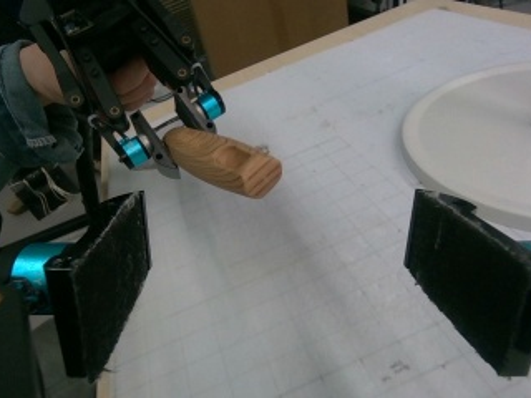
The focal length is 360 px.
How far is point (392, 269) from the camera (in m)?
0.230
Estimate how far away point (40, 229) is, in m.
1.503
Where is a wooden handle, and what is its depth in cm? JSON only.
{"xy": [226, 163], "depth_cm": 13.5}
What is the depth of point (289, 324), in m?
0.222
